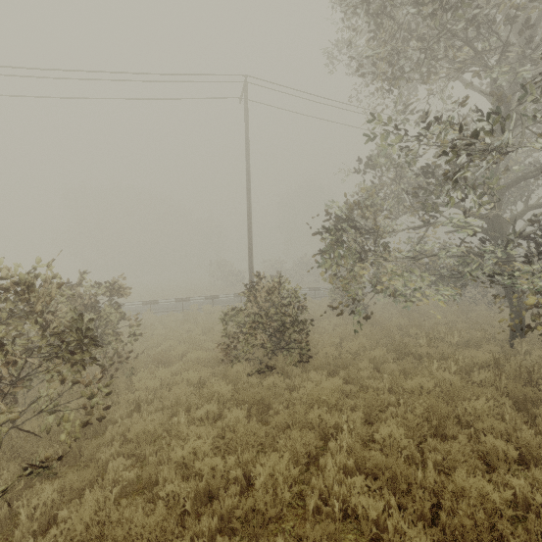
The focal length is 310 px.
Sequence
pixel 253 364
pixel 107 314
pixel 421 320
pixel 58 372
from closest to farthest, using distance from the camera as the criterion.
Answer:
1. pixel 58 372
2. pixel 107 314
3. pixel 253 364
4. pixel 421 320

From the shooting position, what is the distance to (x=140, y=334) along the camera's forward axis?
360 inches

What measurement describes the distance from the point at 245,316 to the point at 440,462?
5.93 meters

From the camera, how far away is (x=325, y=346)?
1055 cm

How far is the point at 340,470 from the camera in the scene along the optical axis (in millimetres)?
4671

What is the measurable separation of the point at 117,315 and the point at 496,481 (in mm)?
9190

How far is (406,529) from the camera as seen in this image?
3.69 m

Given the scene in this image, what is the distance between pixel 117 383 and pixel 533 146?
1015 cm

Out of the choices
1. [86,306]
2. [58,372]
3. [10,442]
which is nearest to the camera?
[58,372]

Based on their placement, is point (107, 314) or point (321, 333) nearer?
point (107, 314)

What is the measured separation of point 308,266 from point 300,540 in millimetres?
32528

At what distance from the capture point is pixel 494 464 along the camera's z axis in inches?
195

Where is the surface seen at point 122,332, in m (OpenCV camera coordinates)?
(-4.33, 1.77, 9.33)

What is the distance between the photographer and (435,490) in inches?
166

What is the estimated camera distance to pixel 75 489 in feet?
15.9

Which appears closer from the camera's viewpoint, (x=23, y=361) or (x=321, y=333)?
(x=23, y=361)

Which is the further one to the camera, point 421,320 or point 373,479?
point 421,320
